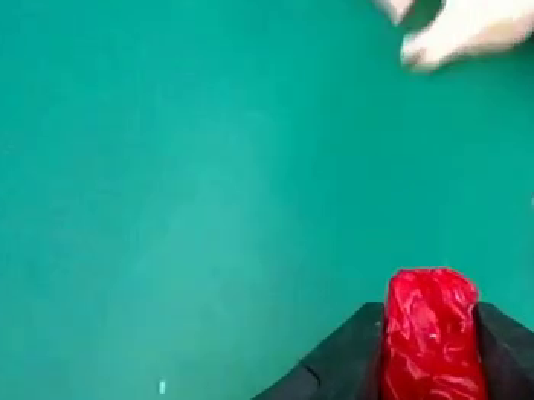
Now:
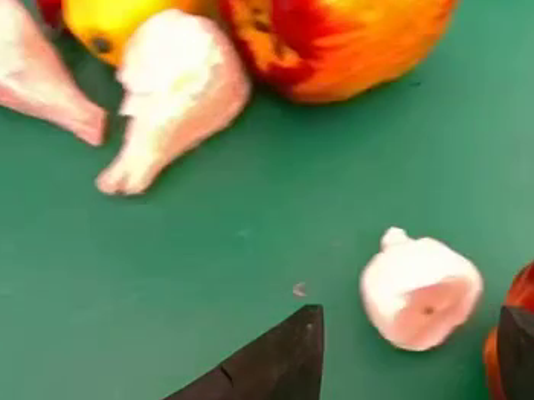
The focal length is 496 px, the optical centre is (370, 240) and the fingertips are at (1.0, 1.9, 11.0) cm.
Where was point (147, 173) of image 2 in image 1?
[446, 55]
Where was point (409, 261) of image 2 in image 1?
out of view
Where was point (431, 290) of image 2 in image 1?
out of view
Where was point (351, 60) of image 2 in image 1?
out of view
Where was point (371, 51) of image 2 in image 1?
out of view
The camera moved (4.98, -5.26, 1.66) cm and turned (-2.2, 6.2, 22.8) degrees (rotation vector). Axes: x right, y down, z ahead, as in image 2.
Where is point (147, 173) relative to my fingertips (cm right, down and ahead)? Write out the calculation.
In image 1: (446, 55)
Lens distortion: small
With the camera's turn undone = (446, 55) rotated by (2.2, -6.2, -22.8) degrees = (312, 29)
Shift in x = 312 - 147 = 165 px
Pixels from centre = 312 - 370 = -58 px
Depth = (focal length * move right - pixels from centre * move ahead) / shift = (496 * 4.98 - (-58) * 1.66) / 165 = (2470.08 - (-96.28)) / 165 = 2566.36 / 165 = 15.6 cm
Right of the camera = (x - centre x) * depth / focal length = (147 - 370) * 15.6 / 496 = -7.0 cm
Down from the camera = (y - centre y) * depth / focal length = (173 - 240) * 15.6 / 496 = -2.1 cm
From the fingertips = (right, down, depth) - fingertips = (-7.0, -2.1, 15.6) - (1.0, 1.9, 11.0) = (-8.0, -4.0, 4.6) cm
Between the fingers? no
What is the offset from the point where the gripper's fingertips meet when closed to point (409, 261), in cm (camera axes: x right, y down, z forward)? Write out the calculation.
In image 1: out of view, so can't triangulate
Depth by eye ≈ 13.5 cm
Right of the camera = (x - centre x) * depth / focal length = (409 - 370) * 13.5 / 496 = 1.1 cm
Down from the camera = (y - centre y) * depth / focal length = (261 - 240) * 13.5 / 496 = 0.6 cm
From the fingertips = (right, down, depth) - fingertips = (1.1, 0.6, 13.5) - (1.0, 1.9, 11.0) = (0.1, -1.3, 2.5) cm
Between the fingers? no
